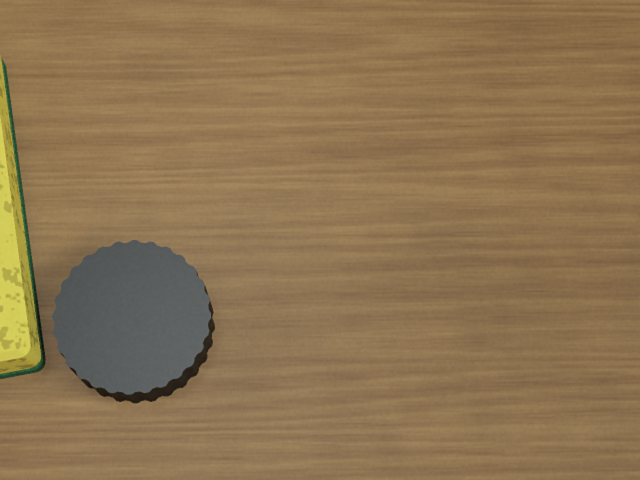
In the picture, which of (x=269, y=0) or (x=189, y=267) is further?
(x=269, y=0)

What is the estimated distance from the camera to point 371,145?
1.353 ft

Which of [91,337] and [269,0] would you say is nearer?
[91,337]

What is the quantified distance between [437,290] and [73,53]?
14.2cm

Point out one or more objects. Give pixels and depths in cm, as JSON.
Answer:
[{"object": "cap", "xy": [134, 321], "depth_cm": 38.0}]

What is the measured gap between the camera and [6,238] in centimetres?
37.7

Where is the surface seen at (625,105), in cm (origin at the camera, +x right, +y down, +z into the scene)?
(9.9, -4.3, 41.7)

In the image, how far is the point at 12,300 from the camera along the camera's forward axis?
0.371 m

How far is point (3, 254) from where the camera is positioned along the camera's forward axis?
375 millimetres

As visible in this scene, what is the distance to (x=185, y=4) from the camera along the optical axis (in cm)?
42.7

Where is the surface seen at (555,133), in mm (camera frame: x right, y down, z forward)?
(76, -34, 414)

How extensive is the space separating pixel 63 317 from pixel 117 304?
1.6 centimetres

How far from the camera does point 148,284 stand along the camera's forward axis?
383 millimetres

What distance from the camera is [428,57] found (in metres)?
0.421

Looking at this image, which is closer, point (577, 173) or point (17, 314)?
point (17, 314)

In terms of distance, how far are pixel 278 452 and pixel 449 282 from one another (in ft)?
0.243

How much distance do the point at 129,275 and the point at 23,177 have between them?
0.054 meters

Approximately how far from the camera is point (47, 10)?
42.6 centimetres
